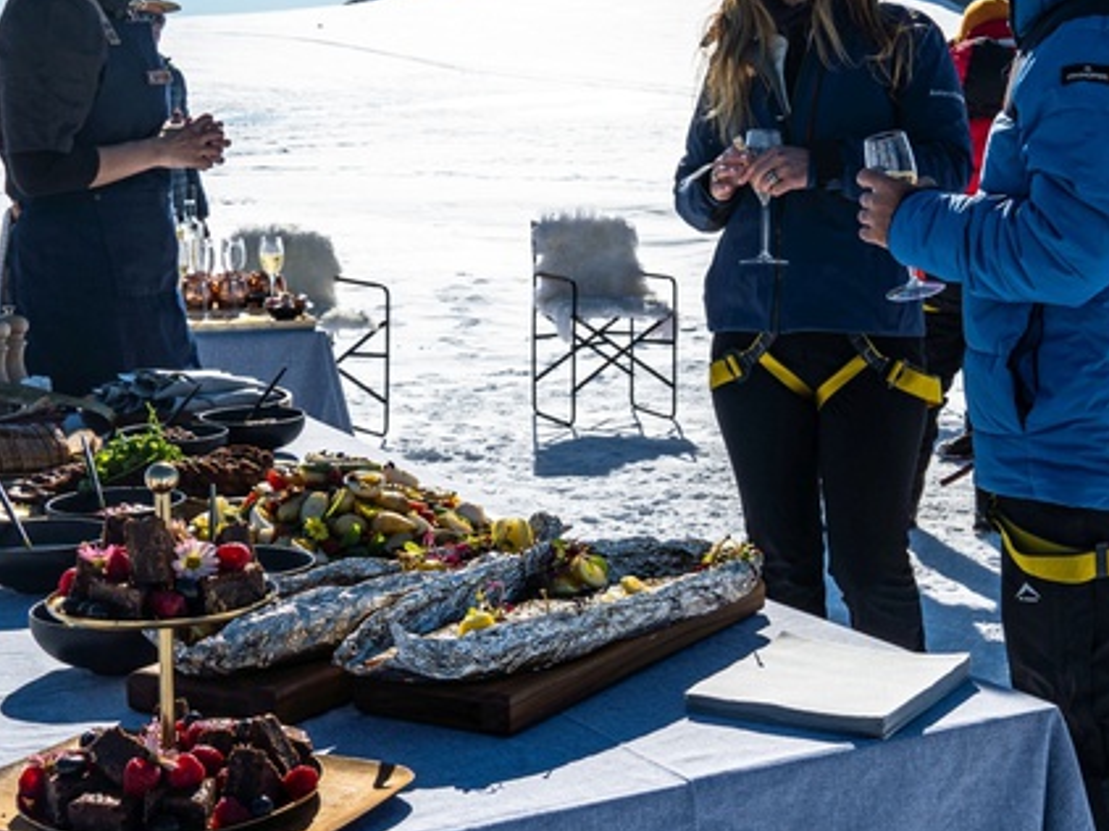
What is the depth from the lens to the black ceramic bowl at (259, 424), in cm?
368.0
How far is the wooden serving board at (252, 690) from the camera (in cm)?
212.7
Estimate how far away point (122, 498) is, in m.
2.91
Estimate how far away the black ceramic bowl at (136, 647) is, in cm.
225.0
